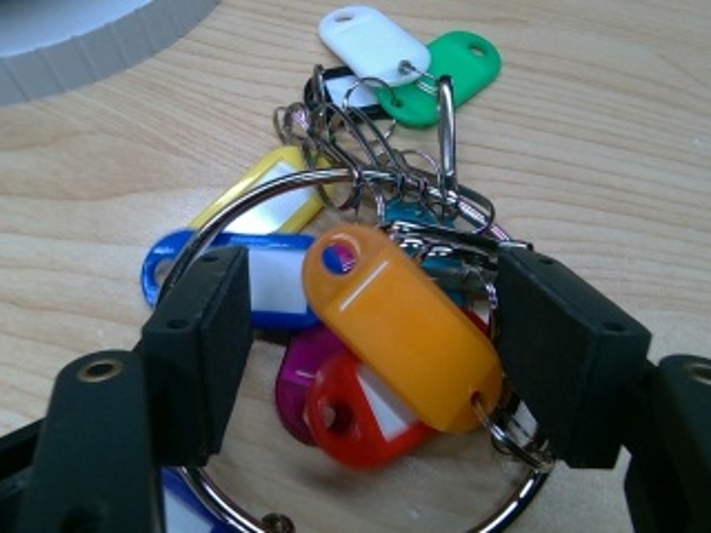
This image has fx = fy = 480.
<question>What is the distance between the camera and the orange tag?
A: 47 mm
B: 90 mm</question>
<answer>B</answer>
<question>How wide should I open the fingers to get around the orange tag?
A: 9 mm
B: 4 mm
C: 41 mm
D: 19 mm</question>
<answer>D</answer>
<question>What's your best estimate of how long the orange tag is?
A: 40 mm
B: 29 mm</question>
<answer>A</answer>
